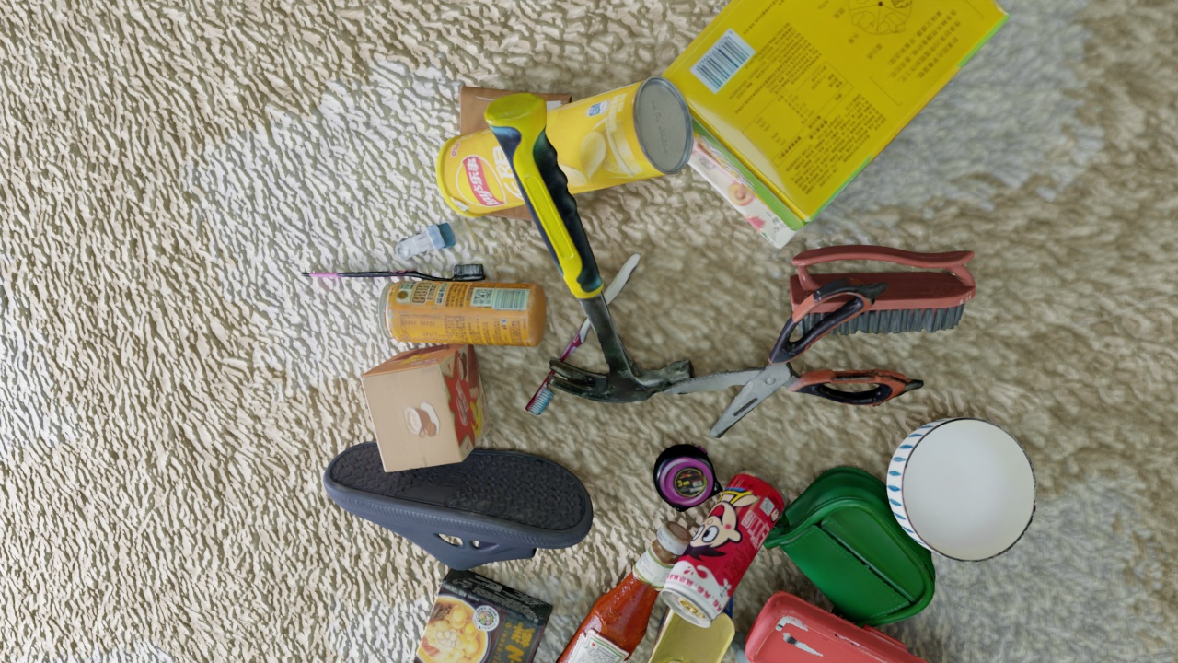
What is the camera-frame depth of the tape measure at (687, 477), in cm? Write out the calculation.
Edges: (671, 446), (696, 506)
Physical span parallel to the image plane ≈ 6.0 cm
Span in the image = √((696 - 671)² + (506 - 446)²) = 65 px
Focal length ≈ 840 px
Distance from the camera = focal length × physical span / span in the image = 840 × 6.0 / 65 = 77.5 cm
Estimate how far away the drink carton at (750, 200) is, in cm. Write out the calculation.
Edges: (692, 149), (790, 241)
Physical span parallel to the image plane ≈ 11.2 cm
Span in the image = √((790 - 692)² + (241 - 149)²) = 134 px
Distance from the camera = focal length × physical span / span in the image = 840 × 11.2 / 134 = 70.2 cm
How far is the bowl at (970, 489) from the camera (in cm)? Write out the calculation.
Edges: (886, 491), (1036, 491)
Physical span parallel to the image plane ≈ 12.6 cm
Span in the image = 1036 - 886 = 150 px
Distance from the camera = focal length × physical span / span in the image = 840 × 12.6 / 150 = 70.6 cm
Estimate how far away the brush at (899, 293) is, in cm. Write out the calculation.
Edges: (789, 288), (976, 288)
Physical span parallel to the image plane ≈ 15.4 cm
Span in the image = 976 - 789 = 187 px
Distance from the camera = focal length × physical span / span in the image = 840 × 15.4 / 187 = 69.2 cm
